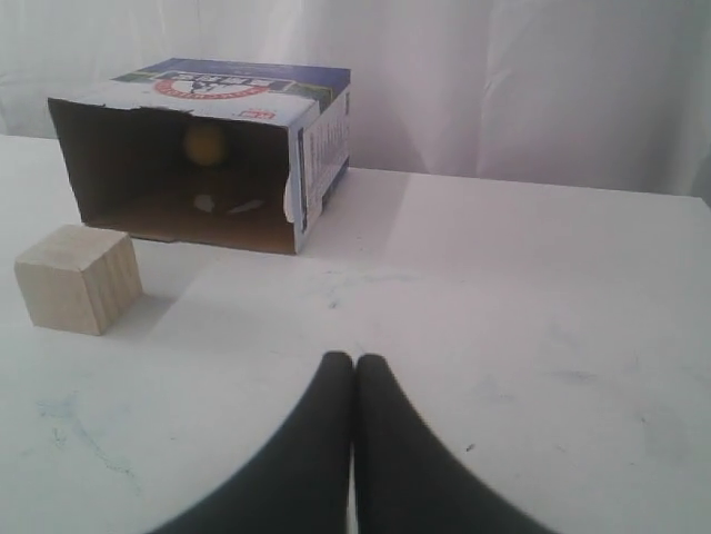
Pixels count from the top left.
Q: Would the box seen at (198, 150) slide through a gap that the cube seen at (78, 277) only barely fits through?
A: No
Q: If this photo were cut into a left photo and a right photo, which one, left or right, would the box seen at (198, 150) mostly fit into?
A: Left
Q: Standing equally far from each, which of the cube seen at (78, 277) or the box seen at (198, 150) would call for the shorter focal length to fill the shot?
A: The box
